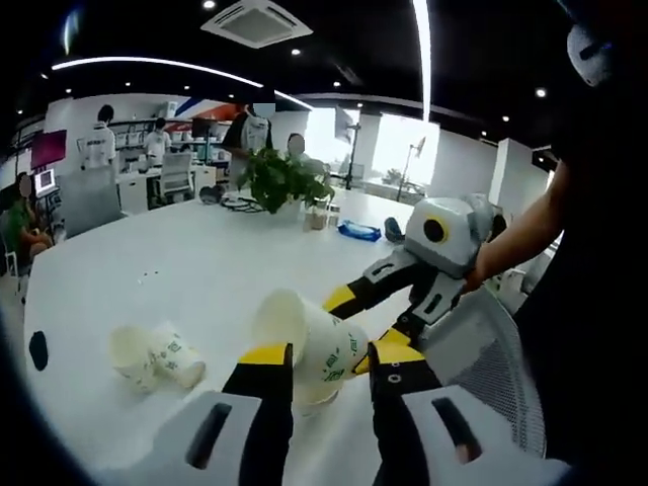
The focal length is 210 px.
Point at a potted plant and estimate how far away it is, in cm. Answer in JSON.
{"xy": [279, 179], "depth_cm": 74.6}
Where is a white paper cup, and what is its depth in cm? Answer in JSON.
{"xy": [329, 344], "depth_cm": 12.7}
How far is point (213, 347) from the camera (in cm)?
28.8
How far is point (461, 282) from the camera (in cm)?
17.9
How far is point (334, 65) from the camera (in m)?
3.220
